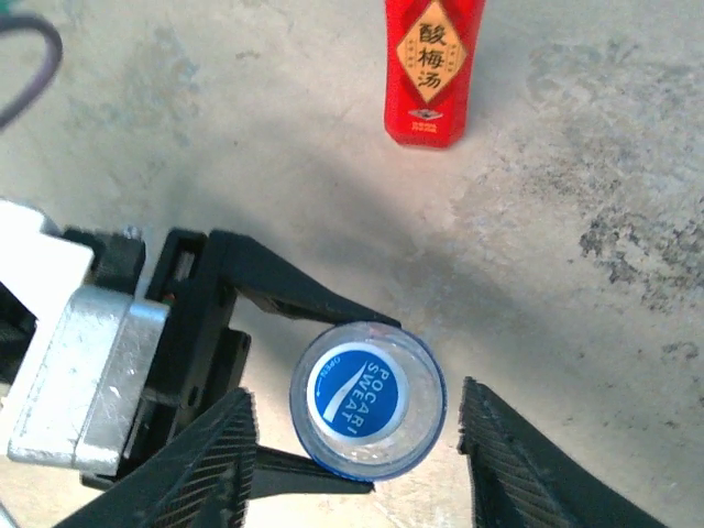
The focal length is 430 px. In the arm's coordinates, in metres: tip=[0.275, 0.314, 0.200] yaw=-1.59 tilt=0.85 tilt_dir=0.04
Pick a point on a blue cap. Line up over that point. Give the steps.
Blue cap: at (358, 385)
Going straight down, the gripper lands at: (367, 412)
Error right in the picture ≈ -0.003 m
Error up in the picture ≈ 0.007 m
Picture right, in the arm's axes = (cos(yaw), sin(yaw)) = (cos(-1.59), sin(-1.59)) = (-0.019, -1.000)
Picture up, in the arm's axes = (-sin(yaw), cos(yaw)) = (1.000, -0.019)
Move = error right × picture right + error up × picture up = -0.003 × (-0.019, -1.000) + 0.007 × (1.000, -0.019) = (0.007, 0.003) m
New position = tip + move = (0.275, 0.314) + (0.007, 0.003) = (0.282, 0.317) m
Length of the move = √(0.007² + 0.003²) = 0.008 m
Lined up before moving (within 0.02 m)? 0.008 < 0.02, so yes
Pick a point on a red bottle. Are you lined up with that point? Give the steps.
Red bottle: at (431, 33)
Going straight down, the gripper lands at: (367, 412)
Error right in the picture ≈ 0.035 m
Error up in the picture ≈ 0.199 m
Picture right, in the arm's axes = (cos(yaw), sin(yaw)) = (cos(-1.59), sin(-1.59)) = (-0.019, -1.000)
Picture up, in the arm's axes = (-sin(yaw), cos(yaw)) = (1.000, -0.019)
Move = error right × picture right + error up × picture up = 0.035 × (-0.019, -1.000) + 0.199 × (1.000, -0.019) = (0.198, -0.039) m
New position = tip + move = (0.275, 0.314) + (0.198, -0.039) = (0.473, 0.275) m
Length of the move = √(0.198² + (-0.039)²) = 0.202 m
Lined up (within 0.02 m)? 0.202 ≥ 0.02, so no
